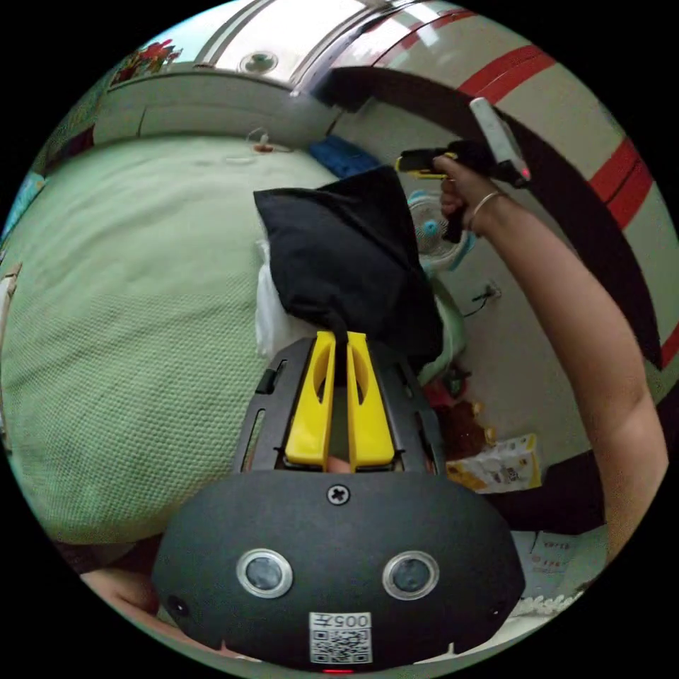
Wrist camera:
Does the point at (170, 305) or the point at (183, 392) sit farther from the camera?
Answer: point at (170, 305)
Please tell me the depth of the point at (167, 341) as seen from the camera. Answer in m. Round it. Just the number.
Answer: 0.21
